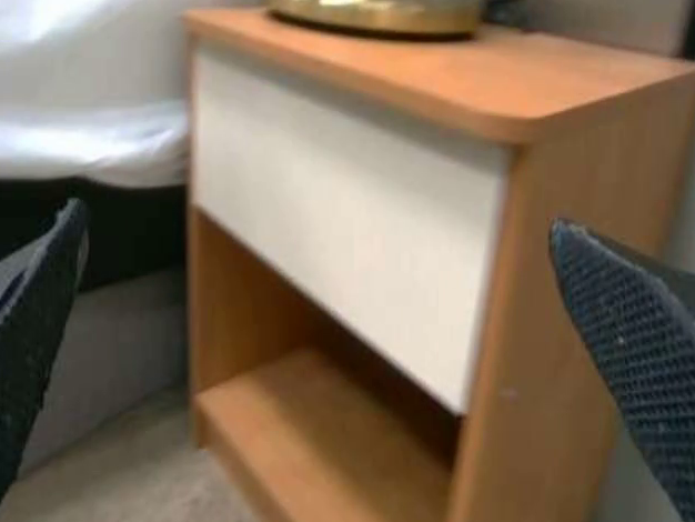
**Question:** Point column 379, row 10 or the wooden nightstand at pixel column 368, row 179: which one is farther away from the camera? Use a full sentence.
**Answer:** Between the wooden nightstand at pixel column 368, row 179 and point column 379, row 10, the one that lies farther from the camera is point column 379, row 10.

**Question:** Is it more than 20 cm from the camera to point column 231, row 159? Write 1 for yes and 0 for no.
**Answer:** 1

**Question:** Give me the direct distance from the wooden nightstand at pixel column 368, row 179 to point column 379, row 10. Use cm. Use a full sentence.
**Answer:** The direct distance between the wooden nightstand at pixel column 368, row 179 and point column 379, row 10 works out to 14.4 cm.

